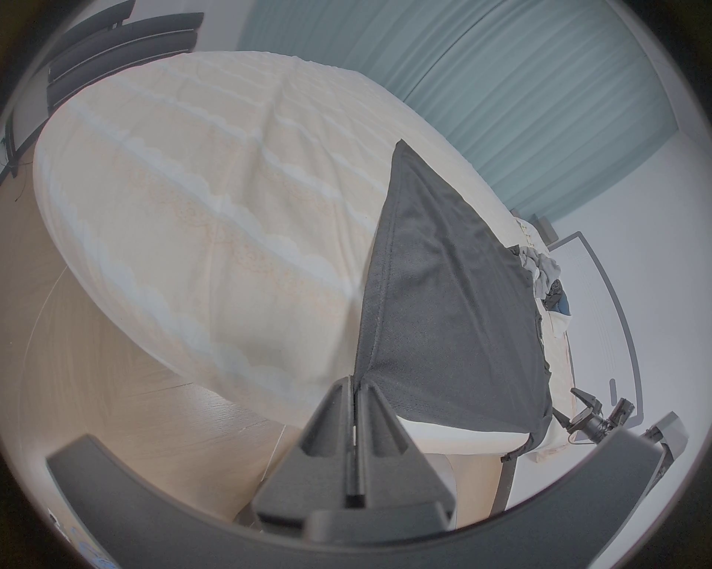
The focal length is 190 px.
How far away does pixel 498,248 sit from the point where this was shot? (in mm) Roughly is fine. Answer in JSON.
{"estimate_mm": 383}
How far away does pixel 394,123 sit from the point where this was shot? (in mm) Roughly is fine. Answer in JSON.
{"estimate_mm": 406}
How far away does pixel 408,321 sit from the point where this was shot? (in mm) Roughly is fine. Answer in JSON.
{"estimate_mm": 156}
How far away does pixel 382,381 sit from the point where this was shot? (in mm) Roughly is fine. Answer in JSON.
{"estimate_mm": 125}
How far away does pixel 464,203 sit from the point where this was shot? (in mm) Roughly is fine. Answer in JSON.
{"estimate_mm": 354}
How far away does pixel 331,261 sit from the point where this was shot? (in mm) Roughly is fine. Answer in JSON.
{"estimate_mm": 138}
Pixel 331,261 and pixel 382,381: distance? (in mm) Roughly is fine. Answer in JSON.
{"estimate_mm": 92}
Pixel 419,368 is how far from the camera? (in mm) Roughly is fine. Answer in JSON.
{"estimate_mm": 146}
